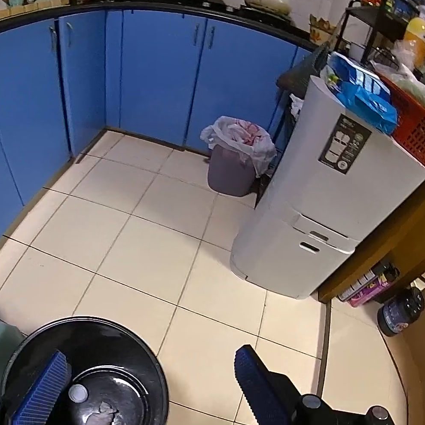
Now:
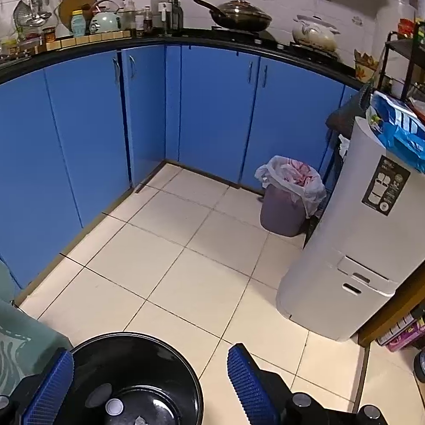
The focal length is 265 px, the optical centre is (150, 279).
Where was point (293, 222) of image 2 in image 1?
[242, 181]
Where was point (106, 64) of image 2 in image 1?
[42, 33]
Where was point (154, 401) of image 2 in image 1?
[116, 380]
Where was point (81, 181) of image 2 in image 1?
[18, 157]
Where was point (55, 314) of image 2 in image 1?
[4, 302]
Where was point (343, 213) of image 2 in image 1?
[298, 172]
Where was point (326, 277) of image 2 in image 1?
[282, 236]
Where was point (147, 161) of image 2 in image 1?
[87, 129]
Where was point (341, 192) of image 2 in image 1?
[295, 151]
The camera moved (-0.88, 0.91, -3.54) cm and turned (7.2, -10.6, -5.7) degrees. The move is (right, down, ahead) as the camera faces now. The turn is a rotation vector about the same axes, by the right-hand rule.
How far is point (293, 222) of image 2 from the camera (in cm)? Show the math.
Same point in image 1: (242, 181)
Lens distortion: too large to triangulate
Depth by eye: about 103.2 cm
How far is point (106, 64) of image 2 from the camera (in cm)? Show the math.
Same point in image 1: (42, 33)
Lens distortion: too large to triangulate
Depth by eye: about 71.7 cm
